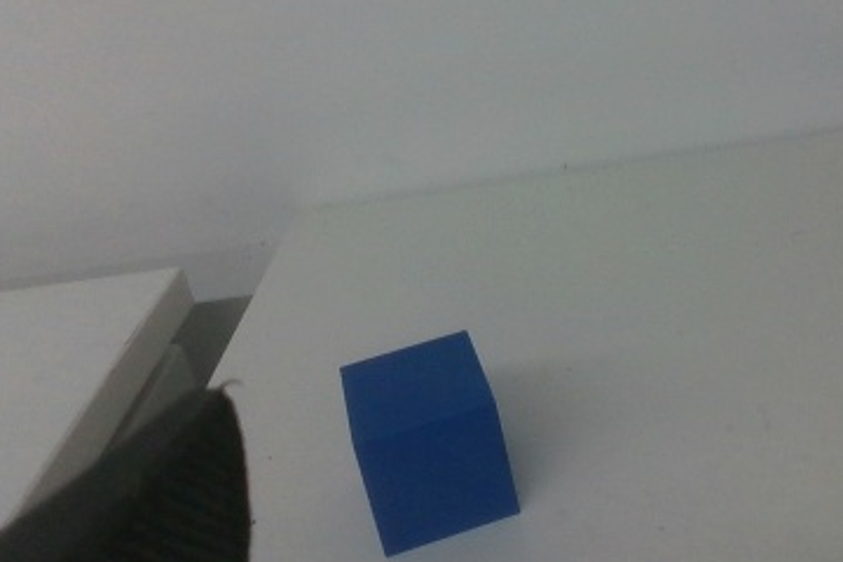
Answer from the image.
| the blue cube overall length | 6.9cm |
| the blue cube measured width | 4.8cm |
